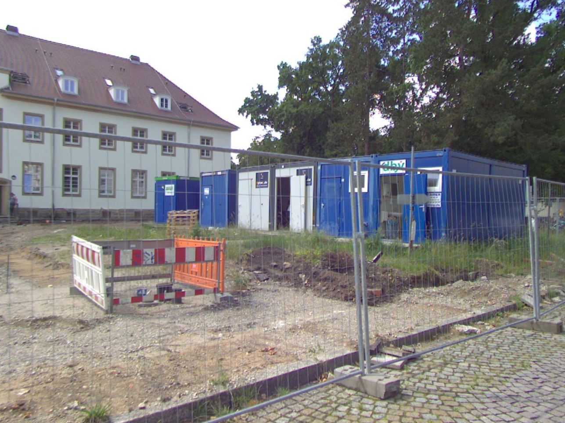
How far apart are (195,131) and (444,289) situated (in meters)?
36.9

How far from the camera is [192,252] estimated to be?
25.5ft

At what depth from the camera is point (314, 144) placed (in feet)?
216

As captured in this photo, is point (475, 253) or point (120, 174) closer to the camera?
point (475, 253)

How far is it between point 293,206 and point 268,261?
6019 millimetres

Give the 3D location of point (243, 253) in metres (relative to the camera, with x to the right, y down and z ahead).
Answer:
(-1.03, 1.07, 11.54)

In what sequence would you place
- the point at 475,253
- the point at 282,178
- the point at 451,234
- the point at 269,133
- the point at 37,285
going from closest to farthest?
1. the point at 37,285
2. the point at 475,253
3. the point at 451,234
4. the point at 282,178
5. the point at 269,133

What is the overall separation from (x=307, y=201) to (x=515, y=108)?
21.7m

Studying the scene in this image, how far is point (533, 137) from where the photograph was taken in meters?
29.0

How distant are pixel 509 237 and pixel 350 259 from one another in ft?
19.9

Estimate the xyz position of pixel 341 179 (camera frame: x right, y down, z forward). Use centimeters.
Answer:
(202, -108, 1542)

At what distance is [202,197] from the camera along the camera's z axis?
2207 cm

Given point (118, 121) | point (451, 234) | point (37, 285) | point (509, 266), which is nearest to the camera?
point (37, 285)

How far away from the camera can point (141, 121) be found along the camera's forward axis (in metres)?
38.6

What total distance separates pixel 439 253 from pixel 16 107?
108 ft

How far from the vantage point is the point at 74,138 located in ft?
114

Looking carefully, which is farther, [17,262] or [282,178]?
[282,178]

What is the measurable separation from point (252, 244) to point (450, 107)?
979 inches

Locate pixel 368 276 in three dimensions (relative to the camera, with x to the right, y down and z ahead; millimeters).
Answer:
(1700, 1246, 8820)

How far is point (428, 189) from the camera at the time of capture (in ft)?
42.8

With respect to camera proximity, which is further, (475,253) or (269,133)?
(269,133)

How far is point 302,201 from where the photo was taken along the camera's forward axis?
53.8 ft

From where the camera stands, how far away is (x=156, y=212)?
85.0 feet
